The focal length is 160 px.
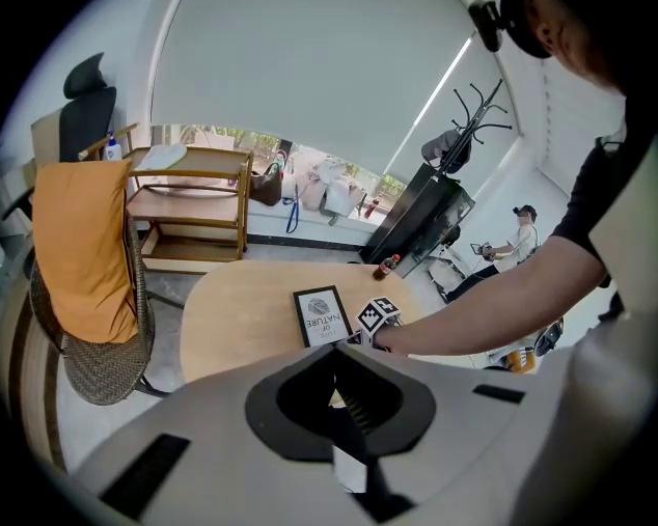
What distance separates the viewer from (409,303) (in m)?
0.742

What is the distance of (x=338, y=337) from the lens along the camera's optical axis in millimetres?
454

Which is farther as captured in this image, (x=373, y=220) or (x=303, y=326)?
(x=373, y=220)

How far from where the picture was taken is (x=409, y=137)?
3.243 feet

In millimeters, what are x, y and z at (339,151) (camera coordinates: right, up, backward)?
(77, 807, -999)

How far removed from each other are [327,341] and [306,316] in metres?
0.100

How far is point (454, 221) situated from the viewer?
40.76 inches

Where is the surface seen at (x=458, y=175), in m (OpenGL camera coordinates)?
(1.506, 1.027, -1.382)

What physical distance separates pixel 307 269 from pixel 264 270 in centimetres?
17.0

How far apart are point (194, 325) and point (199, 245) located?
0.850 metres

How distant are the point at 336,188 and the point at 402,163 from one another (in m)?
0.702

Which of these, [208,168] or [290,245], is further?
[290,245]

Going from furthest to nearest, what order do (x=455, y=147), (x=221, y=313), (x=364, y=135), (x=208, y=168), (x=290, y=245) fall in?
(x=290, y=245)
(x=364, y=135)
(x=455, y=147)
(x=208, y=168)
(x=221, y=313)

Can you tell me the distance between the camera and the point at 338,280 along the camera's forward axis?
2.131ft

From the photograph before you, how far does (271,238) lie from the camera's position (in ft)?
3.863

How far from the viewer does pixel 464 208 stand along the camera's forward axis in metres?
0.932

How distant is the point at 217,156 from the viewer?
525 mm

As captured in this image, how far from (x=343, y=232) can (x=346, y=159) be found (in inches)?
23.74

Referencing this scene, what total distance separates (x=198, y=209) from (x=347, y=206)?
3.008ft

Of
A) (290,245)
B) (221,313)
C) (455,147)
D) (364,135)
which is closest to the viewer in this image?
(221,313)

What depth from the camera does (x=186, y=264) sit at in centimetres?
72.3

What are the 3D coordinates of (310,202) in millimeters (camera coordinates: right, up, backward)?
(-126, 416, -1039)

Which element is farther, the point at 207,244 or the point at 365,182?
the point at 365,182
